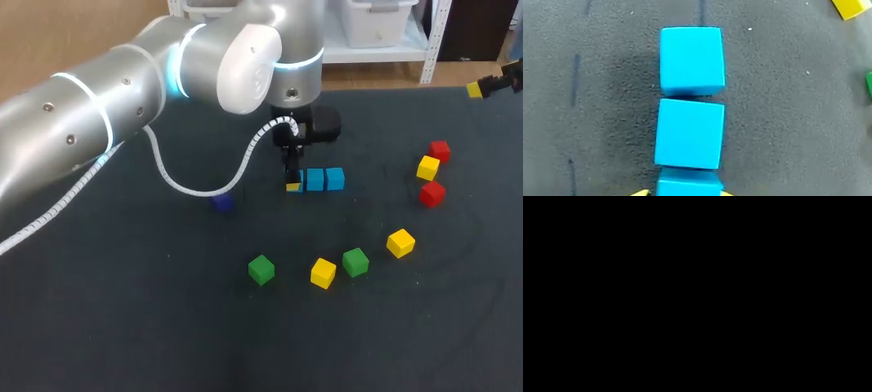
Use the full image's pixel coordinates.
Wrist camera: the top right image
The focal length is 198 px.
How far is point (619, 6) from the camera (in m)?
0.117
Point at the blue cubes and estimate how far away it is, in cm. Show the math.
Position in the image: (692, 60)
Endpoints: (659, 61), (724, 61)
Apparent size = 724 - 659 = 65 px
Real size ≈ 3.0 cm
Distance = focal length × real size / apparent size = 198 × 3.0 / 65 = 9.1 cm
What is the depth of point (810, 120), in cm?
11.9
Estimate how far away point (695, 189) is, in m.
0.084
